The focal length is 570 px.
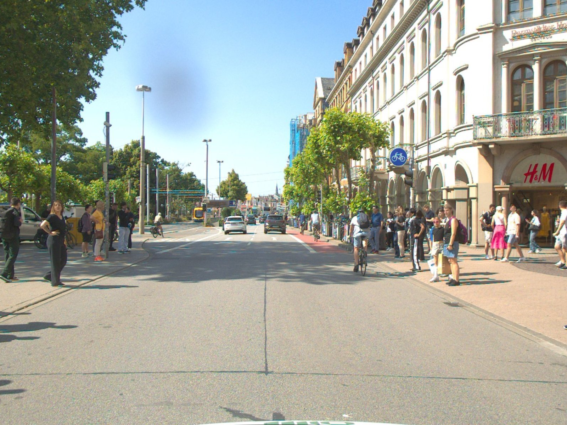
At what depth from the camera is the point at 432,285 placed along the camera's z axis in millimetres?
13342

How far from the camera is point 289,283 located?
501 inches

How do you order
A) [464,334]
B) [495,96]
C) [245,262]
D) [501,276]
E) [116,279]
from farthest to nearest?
[495,96]
[245,262]
[501,276]
[116,279]
[464,334]

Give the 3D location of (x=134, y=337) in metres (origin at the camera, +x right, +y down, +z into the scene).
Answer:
(-1.85, 1.48, 7.09)

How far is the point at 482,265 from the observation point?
1661 centimetres

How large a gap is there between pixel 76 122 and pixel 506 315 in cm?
2403

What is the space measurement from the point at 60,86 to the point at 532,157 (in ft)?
64.8

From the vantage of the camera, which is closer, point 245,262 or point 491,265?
point 491,265

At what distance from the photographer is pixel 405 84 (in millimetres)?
36333

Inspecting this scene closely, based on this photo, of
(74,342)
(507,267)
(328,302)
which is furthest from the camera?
(507,267)

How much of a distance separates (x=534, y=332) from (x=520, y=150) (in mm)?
18093

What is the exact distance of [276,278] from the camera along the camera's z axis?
539 inches

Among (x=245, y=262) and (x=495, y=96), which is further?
(x=495, y=96)

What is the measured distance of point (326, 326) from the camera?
26.3 feet

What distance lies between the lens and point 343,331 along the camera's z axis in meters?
7.66

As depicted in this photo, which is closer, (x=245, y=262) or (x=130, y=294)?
(x=130, y=294)

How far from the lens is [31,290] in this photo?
435 inches

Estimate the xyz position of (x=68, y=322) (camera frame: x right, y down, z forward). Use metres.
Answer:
(-3.06, 1.48, 8.11)

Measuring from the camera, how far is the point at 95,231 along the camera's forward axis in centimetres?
1731

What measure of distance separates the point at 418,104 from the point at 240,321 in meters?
28.0

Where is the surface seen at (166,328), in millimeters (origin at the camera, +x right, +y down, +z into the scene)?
(-1562, 1474, 7654)

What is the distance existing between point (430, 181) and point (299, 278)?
1918 cm

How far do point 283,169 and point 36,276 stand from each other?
55.9 metres
